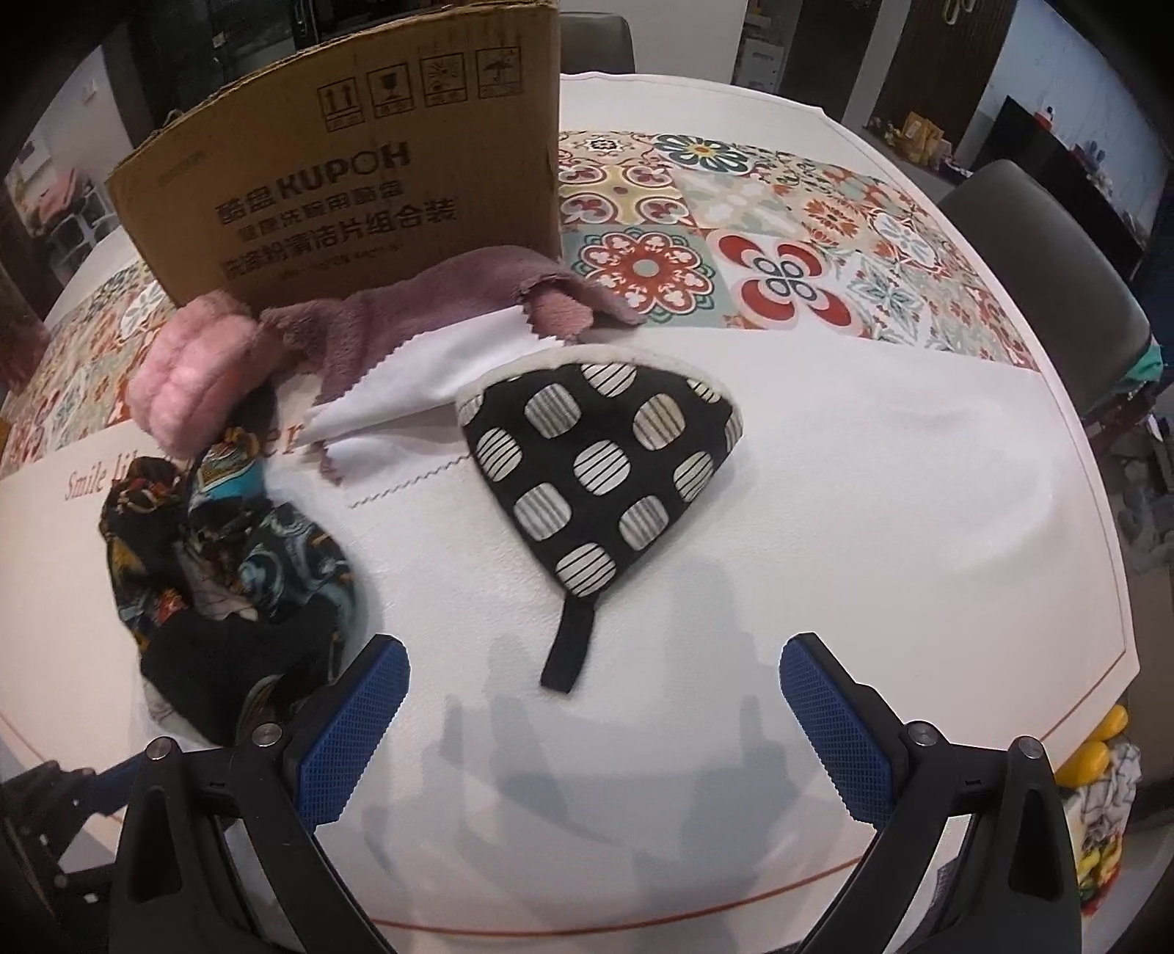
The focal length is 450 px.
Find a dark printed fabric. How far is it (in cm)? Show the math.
Position in the image: (596, 448)
Endpoints: (458, 418), (649, 547)
Span in pixels = √((649 − 458)² + (547 − 418)²) = 230 px
True span ≈ 8.2 cm
Depth = focal length × true span ÷ span in pixels = 450 × 8.2 ÷ 230 = 16.0 cm
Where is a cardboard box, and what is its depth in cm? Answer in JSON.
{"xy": [389, 150], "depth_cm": 13.1}
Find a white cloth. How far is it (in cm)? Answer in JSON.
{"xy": [389, 432], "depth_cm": 17.6}
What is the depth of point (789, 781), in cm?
14.0
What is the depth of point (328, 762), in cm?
6.5
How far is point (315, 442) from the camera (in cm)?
18.3
